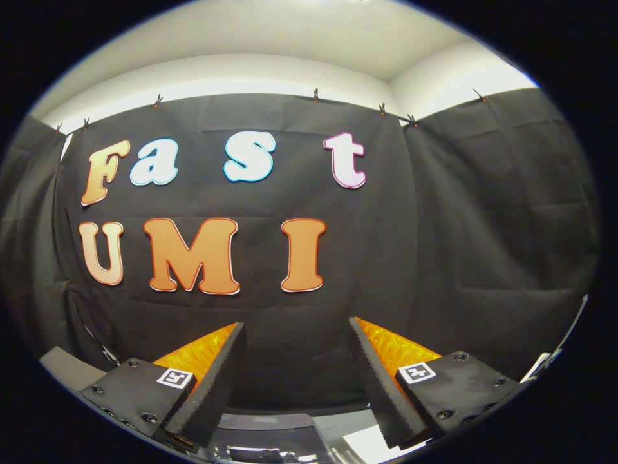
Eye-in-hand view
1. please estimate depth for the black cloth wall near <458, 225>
761 millimeters.
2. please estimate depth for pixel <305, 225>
797 millimeters.
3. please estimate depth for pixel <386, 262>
887 millimeters.
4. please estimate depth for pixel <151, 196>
630 millimeters.
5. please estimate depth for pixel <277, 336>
751 millimeters.
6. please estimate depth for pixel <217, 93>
742 millimeters.
